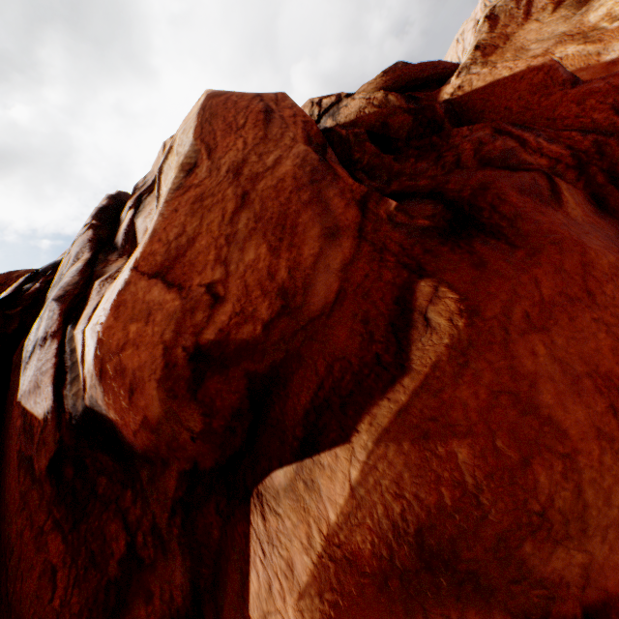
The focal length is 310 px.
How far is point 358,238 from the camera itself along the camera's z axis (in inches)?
116

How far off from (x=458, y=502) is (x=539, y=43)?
37.8 ft

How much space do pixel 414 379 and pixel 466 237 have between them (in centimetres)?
128

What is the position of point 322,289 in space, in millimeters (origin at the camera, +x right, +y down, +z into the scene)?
(119, -180, 2814)

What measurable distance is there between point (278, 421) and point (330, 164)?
275cm

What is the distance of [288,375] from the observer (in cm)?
282

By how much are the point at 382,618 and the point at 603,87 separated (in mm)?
6765

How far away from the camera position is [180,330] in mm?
2938

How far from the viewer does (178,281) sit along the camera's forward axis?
10.1ft

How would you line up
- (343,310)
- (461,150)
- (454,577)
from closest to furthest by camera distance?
(454,577) → (343,310) → (461,150)

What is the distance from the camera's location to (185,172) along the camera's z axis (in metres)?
3.63

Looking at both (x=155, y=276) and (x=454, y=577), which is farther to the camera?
(x=155, y=276)

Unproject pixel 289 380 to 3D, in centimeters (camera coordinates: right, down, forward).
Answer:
(-18, 64, 279)

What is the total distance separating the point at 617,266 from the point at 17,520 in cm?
635

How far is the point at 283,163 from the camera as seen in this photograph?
3.46 meters

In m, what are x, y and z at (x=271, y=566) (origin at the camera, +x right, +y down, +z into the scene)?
(-0.26, 1.78, 2.14)

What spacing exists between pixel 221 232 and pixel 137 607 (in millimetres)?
3779

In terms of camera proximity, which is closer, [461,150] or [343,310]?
[343,310]

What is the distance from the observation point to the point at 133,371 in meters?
2.90

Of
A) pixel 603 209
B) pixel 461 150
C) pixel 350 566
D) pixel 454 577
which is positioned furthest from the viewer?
pixel 461 150

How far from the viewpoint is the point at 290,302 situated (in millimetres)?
2945

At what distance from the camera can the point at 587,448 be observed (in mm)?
1741

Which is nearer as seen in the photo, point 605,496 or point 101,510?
point 605,496
